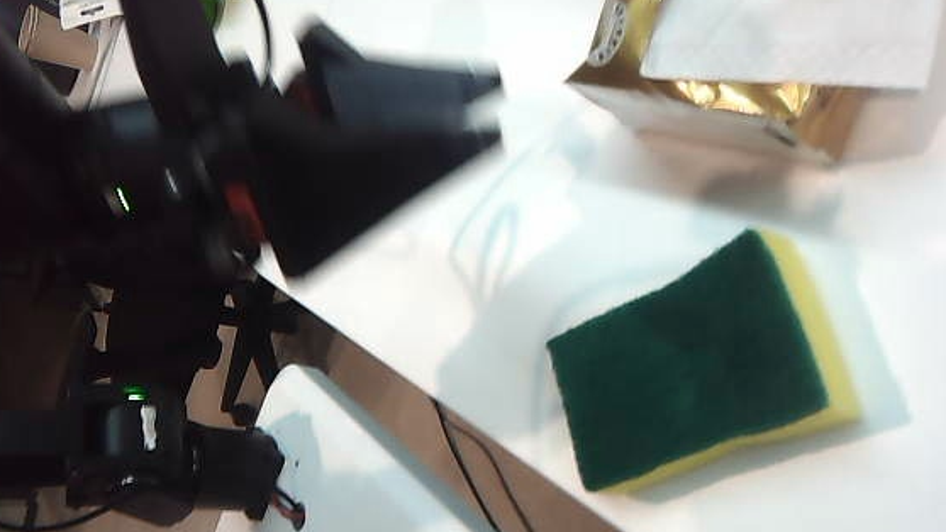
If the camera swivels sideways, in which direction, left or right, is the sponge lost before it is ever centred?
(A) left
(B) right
(A)

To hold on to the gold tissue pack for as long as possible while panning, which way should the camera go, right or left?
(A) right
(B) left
(A)

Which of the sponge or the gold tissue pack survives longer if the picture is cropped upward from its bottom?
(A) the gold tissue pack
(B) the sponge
(A)

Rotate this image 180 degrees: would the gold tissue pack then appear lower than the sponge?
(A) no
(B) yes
(B)

